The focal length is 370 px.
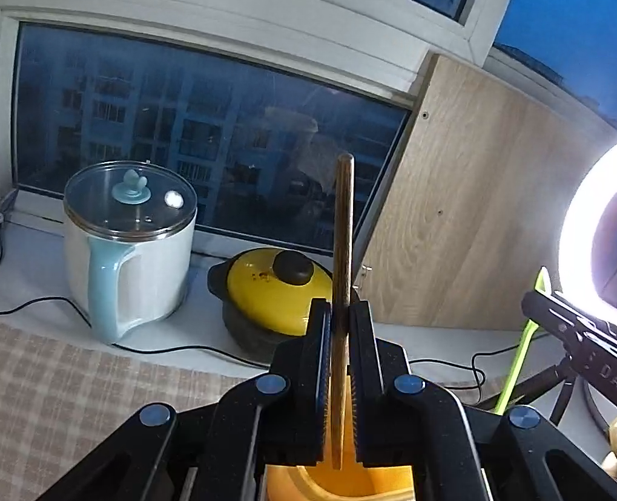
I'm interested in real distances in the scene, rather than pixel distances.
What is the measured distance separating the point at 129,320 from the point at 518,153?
0.577 metres

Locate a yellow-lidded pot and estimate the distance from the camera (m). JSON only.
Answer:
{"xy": [276, 287], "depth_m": 0.437}

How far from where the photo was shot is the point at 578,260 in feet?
1.002

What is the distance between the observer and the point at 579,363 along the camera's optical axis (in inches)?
5.48

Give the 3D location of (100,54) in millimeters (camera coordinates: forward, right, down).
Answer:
(417, -304, -268)

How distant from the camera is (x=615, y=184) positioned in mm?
260

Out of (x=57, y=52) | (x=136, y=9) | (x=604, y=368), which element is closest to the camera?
(x=604, y=368)

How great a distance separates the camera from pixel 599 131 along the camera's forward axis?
56.8 cm

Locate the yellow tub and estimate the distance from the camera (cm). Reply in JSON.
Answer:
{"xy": [336, 498], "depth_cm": 21.0}

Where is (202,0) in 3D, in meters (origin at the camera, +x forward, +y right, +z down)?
(0.349, -0.130, -0.284)

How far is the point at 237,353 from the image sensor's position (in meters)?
0.460

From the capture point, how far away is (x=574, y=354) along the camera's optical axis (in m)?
0.145

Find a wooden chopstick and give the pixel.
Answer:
[342,227]

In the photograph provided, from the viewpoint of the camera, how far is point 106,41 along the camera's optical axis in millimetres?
408

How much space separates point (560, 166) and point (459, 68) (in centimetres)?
26.2

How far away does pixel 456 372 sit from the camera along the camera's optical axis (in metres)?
0.543

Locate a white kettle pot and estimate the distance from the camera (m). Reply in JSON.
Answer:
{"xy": [129, 244], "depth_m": 0.348}

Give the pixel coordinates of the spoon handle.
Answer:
(521, 348)

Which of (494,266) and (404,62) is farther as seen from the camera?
(494,266)

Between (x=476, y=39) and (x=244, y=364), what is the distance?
531mm

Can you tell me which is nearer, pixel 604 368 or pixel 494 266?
pixel 604 368

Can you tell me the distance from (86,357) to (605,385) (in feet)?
1.532
